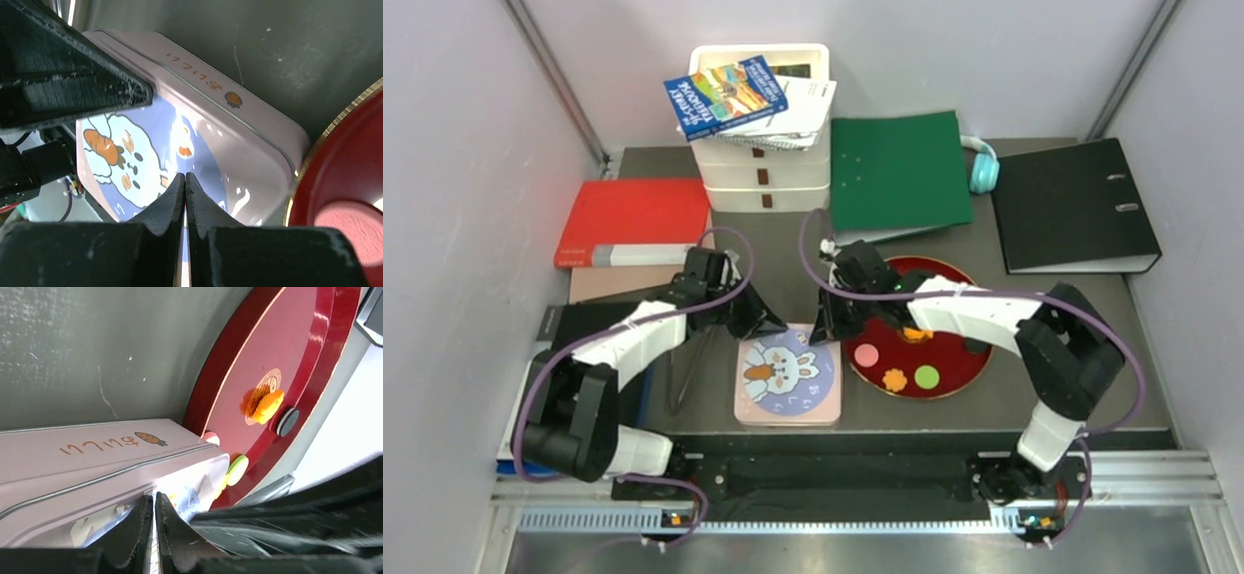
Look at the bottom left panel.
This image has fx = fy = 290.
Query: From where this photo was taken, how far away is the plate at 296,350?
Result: 33.9 centimetres.
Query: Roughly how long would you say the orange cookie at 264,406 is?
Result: 4.5 centimetres.
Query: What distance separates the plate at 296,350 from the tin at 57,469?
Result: 32.7 centimetres.
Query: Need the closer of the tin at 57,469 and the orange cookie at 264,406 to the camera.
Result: The tin.
